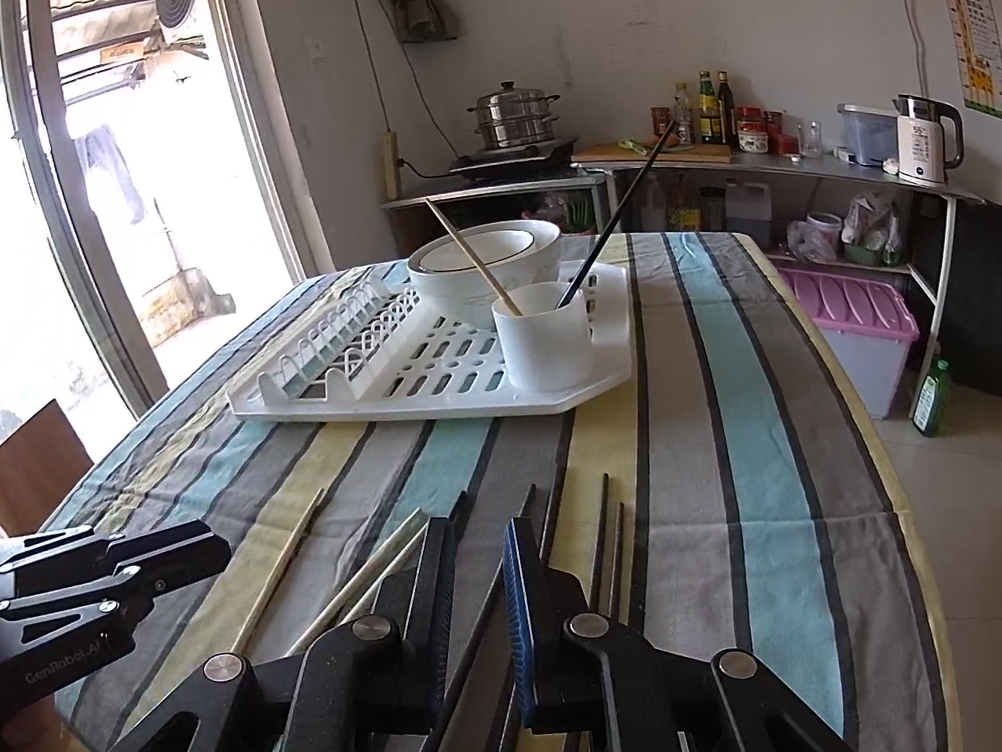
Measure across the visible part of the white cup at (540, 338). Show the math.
Physical size ≈ 6.3 cm
Edges: (502, 347), (588, 327)
Size in pixels = √((588 - 502)² + (347 - 327)²) = 88 px
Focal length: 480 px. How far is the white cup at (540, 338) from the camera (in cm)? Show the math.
Distance from the camera = focal length × physical size / size in pixels = 480 × 6.3 / 88 = 34.4 cm
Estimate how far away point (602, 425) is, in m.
0.323
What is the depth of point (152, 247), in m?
2.591
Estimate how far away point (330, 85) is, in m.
1.191
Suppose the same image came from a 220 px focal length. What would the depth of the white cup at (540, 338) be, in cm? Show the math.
Distance from the camera = focal length × physical size / size in pixels = 220 × 6.3 / 88 = 15.8 cm
